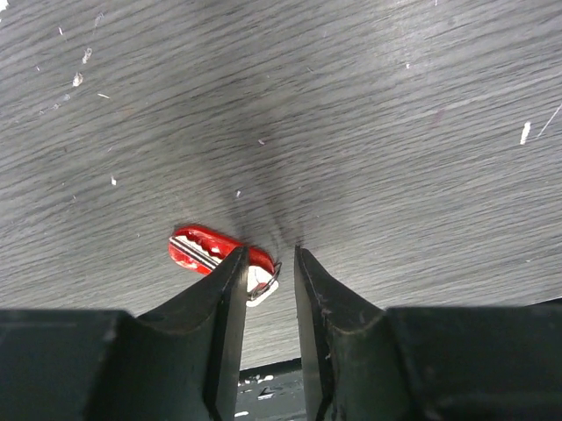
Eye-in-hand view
Guess how far point (268, 227) is from the lens. No need to be exact. Answer in a sentence.
Along the camera's viewing axis, point (268, 227) is 0.15 m out.
How much depth separates point (311, 24) from point (421, 257)? No need to be exact. Answer in a sentence.
The range offset of point (421, 257) beyond point (311, 24) is 0.05 m.
Tell me which of point (464, 82) and point (374, 220) is more distant from the lens. Answer in a sentence.
Comparing point (374, 220) and point (464, 82), the more distant object is point (374, 220).
how far away is point (384, 232) from point (421, 257)
No need to be exact. Answer in a sentence.
The actual distance between point (421, 257) and point (384, 232) is close to 0.02 m.
